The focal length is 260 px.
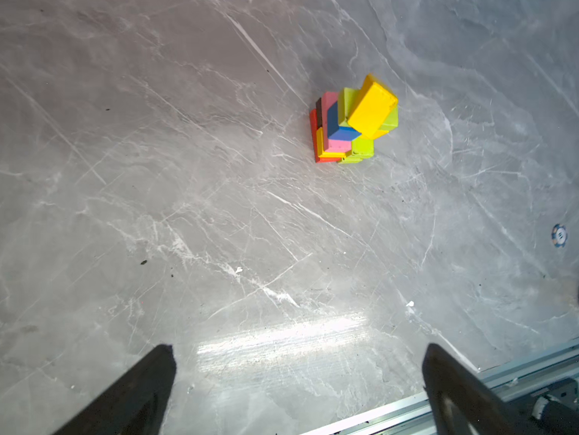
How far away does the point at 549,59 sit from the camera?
1.493 feet

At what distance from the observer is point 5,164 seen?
24.2 centimetres

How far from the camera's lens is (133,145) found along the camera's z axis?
0.27 metres

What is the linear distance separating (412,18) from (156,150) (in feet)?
1.31

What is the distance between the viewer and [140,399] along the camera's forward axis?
78 mm

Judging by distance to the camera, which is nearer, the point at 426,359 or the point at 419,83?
the point at 426,359

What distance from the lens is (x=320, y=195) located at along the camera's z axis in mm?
326

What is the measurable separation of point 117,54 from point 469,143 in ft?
1.59

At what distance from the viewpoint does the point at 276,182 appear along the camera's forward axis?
311 mm

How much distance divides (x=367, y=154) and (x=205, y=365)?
28.6 cm

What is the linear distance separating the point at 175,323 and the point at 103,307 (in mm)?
69

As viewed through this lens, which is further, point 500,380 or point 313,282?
point 500,380

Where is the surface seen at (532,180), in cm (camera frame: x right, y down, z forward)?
(43.3, -6.2, 43.8)

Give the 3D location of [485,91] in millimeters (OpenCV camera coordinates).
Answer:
(326, -195, 409)

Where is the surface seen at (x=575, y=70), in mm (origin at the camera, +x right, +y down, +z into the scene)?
(563, -269, 478)

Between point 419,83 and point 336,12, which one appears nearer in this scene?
point 336,12

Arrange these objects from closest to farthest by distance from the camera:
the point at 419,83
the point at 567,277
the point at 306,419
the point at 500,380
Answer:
the point at 306,419
the point at 419,83
the point at 500,380
the point at 567,277

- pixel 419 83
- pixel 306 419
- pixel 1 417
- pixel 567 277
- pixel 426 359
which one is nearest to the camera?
pixel 426 359

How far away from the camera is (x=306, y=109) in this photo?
32.2 cm

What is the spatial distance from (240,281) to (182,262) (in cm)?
6.6

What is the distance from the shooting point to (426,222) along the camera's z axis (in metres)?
0.37

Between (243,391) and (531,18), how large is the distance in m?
0.73

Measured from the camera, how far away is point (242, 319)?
299mm
